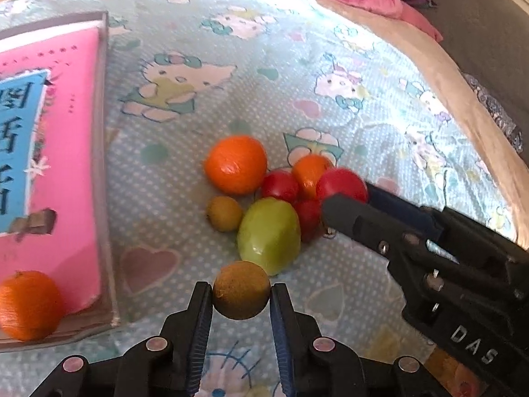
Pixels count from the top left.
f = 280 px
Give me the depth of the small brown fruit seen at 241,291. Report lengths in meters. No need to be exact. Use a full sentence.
The small brown fruit seen at 241,291 appears at a camera distance of 0.11 meters.
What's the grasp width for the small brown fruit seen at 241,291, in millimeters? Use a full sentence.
The breadth of the small brown fruit seen at 241,291 is about 24 millimeters.
